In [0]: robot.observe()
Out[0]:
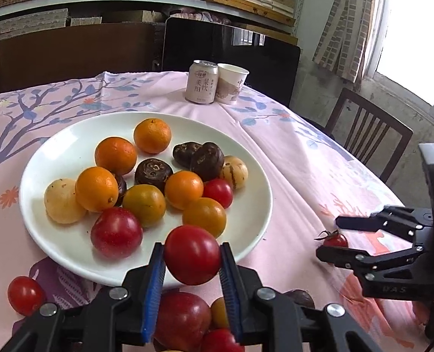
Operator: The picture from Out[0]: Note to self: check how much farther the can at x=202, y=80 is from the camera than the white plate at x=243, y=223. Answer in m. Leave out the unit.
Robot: 0.244
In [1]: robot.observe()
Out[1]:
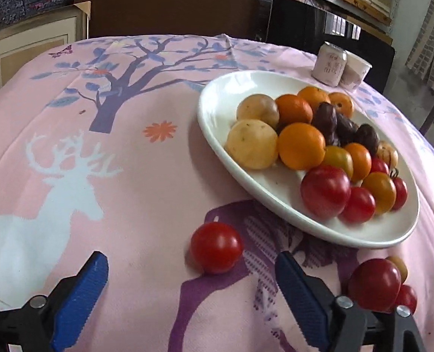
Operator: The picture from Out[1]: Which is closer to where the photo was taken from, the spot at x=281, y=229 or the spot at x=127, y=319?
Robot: spot at x=127, y=319
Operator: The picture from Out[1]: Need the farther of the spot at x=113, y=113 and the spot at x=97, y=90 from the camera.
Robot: spot at x=97, y=90
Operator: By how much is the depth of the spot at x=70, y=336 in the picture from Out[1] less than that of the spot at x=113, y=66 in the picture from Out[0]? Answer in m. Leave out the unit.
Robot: 0.945
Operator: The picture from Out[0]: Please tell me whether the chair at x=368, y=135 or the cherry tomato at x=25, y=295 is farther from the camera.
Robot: chair
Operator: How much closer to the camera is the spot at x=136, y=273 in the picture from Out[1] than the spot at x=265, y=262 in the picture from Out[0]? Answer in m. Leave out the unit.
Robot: 0.083
